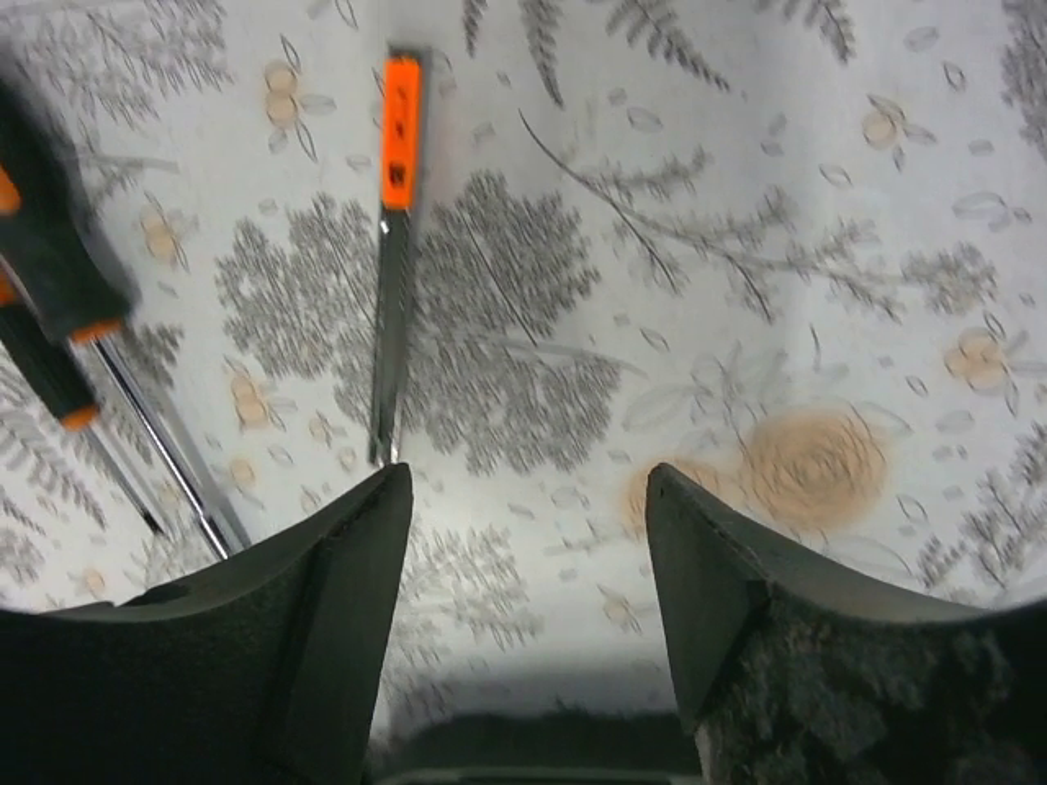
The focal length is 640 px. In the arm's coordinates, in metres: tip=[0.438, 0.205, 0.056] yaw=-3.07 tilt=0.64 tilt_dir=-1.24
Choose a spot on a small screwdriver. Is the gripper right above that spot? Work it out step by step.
Small screwdriver: pixel (44, 363)
Where the gripper would land: (557, 421)
Error right in the image ~ -0.172 m
Error up in the image ~ 0.013 m
Image right, in the arm's axes = (cos(yaw), sin(yaw)) = (cos(-3.07), sin(-3.07)) = (-0.997, -0.072)
Image up, in the arm's axes = (-sin(yaw), cos(yaw)) = (0.072, -0.997)
Move = error right * image right + error up * image up = -0.172 * (-0.997, -0.072) + 0.013 * (0.072, -0.997) = (0.172, -0.001) m
New position = tip + move = (0.438, 0.205) + (0.172, -0.001) = (0.610, 0.204) m
Distance to move = sqrt(0.172**2 + (-0.001)**2) = 0.172 m
Lined up (within 0.02 m)? 0.172 >= 0.02, so no
